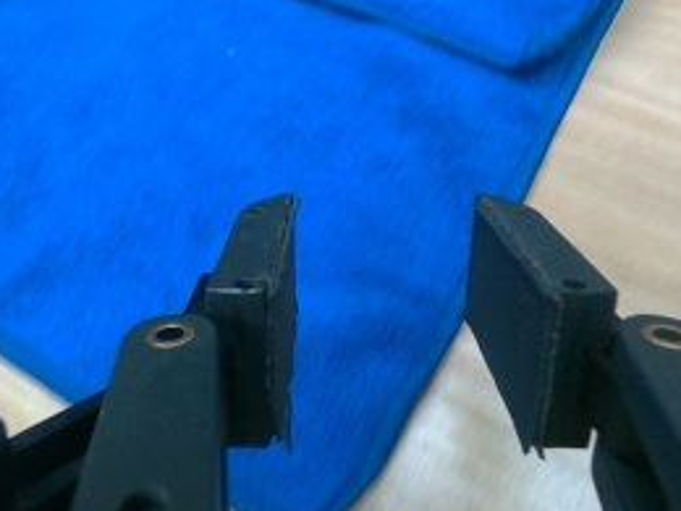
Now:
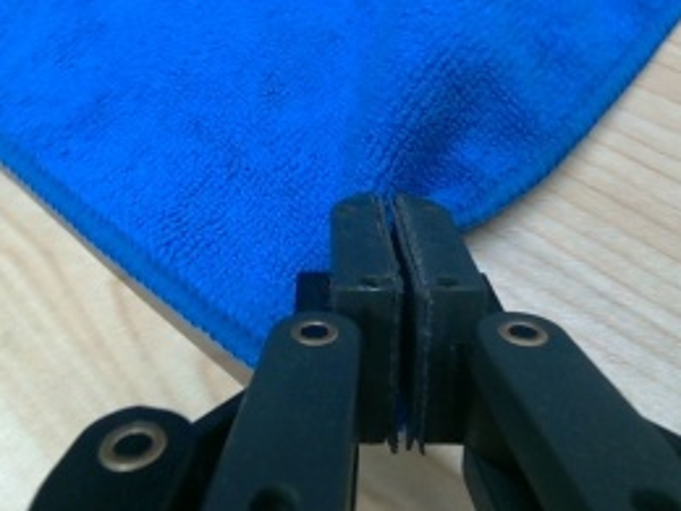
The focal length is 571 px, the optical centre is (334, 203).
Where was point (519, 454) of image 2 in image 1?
on the gripper
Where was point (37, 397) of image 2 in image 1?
out of view
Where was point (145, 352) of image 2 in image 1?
out of view
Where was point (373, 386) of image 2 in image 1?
on the gripper
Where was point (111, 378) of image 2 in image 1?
out of view
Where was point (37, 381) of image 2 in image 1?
out of view
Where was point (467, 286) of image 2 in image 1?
on the gripper
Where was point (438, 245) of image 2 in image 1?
on the gripper
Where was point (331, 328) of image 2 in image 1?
on the gripper
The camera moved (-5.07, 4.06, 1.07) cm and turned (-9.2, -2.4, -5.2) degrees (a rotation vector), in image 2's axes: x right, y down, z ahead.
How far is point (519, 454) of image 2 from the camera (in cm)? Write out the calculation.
In image 1: it moves with the camera, so can't triangulate
Depth: about 5.5 cm
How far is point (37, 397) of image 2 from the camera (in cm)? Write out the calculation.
In image 1: out of view, so can't triangulate
Depth: about 11.8 cm
